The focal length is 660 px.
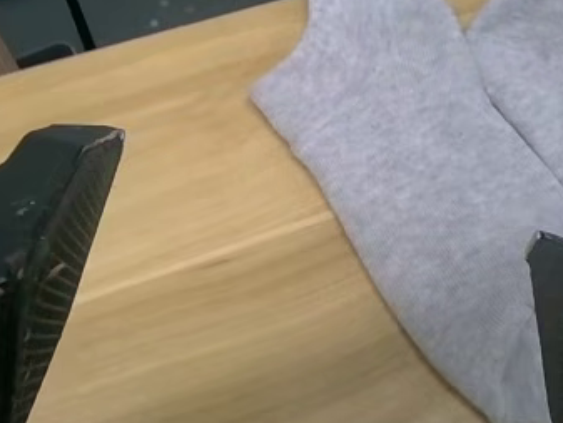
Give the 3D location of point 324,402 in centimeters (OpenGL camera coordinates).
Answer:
(1.4, -5.9, -20.9)

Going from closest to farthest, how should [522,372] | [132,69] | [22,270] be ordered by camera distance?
[22,270] < [522,372] < [132,69]

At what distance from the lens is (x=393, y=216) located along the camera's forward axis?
23.1cm

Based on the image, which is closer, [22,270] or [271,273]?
[22,270]

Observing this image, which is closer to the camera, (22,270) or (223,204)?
(22,270)

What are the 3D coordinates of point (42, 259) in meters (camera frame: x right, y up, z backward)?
(-0.024, -0.005, -0.067)

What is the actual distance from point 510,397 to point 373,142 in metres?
0.10

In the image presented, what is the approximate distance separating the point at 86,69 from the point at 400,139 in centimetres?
13.4

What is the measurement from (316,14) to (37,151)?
0.678ft

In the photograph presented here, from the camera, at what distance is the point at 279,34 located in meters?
0.27

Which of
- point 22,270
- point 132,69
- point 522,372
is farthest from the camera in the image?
point 132,69

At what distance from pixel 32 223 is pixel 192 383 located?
6.07 inches

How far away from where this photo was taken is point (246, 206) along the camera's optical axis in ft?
0.80

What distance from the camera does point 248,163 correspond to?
253 mm

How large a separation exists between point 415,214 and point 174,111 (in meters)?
0.10

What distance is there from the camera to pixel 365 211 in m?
0.23

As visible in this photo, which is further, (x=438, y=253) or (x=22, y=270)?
(x=438, y=253)

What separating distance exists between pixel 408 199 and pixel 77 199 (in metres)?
0.17

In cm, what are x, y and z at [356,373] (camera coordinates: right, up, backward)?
(2.4, -5.1, -21.3)

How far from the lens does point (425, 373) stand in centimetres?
21.0

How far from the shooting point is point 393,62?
0.25 meters

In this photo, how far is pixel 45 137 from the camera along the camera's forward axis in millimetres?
87

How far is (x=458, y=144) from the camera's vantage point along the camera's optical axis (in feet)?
0.77
